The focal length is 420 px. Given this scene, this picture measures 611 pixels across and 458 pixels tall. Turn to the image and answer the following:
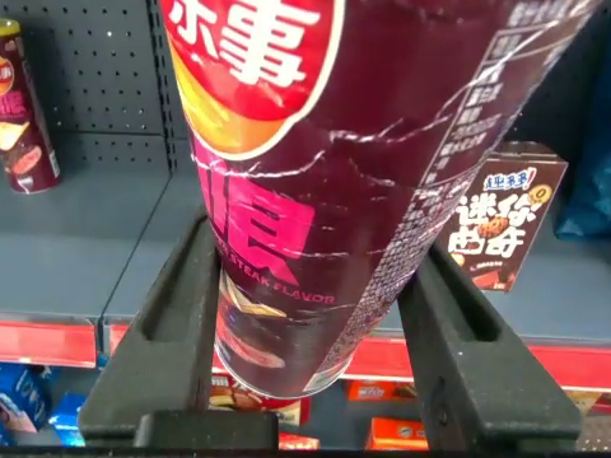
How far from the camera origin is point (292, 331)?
0.329 ft

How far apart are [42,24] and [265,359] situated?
0.561 m

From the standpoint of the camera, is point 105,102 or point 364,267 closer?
point 364,267

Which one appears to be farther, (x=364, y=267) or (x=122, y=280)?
(x=122, y=280)

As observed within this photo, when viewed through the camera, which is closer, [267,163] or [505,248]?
[267,163]

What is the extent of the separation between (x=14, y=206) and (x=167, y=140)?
0.215 metres

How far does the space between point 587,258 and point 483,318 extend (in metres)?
0.476

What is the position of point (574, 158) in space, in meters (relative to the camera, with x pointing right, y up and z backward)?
(0.372, 0.098, -0.600)

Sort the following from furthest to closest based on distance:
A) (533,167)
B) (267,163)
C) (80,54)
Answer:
(80,54)
(533,167)
(267,163)

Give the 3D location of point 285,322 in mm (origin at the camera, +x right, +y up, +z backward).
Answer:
(-5, -22, -98)

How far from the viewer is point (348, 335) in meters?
0.105

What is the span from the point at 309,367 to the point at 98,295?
35.6 centimetres

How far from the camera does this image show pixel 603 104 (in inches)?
19.31

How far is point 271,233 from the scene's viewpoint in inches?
2.94

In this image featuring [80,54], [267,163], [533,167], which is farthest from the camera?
[80,54]

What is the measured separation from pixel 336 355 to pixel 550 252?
45.5 centimetres

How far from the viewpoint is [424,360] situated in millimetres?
94

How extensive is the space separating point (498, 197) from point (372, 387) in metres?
0.406

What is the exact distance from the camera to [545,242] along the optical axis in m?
0.498

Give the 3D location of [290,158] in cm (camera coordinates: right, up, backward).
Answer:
(-0.2, 1.0, -6.0)

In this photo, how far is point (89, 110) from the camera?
1.821 ft

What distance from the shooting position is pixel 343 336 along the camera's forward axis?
10.5cm

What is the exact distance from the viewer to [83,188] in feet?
1.768
